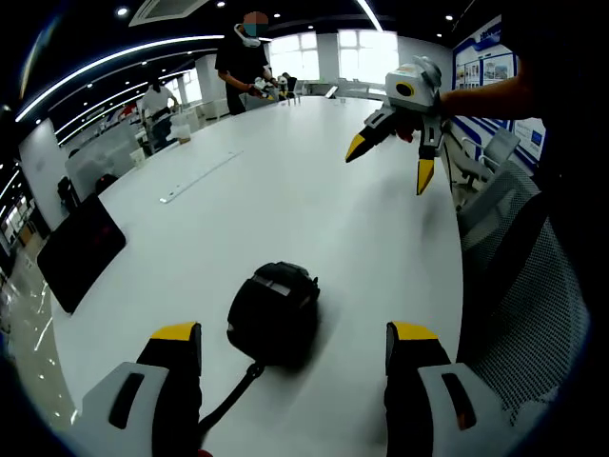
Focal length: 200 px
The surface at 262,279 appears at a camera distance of 0.14 m.
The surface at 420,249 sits 0.26 m from the camera.
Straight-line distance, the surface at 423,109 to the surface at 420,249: 0.21 m.
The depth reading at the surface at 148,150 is 1.93 m.
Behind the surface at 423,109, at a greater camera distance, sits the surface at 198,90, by 4.30 m.
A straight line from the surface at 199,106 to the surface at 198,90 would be 0.90 m long.
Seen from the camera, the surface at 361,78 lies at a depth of 4.01 m.
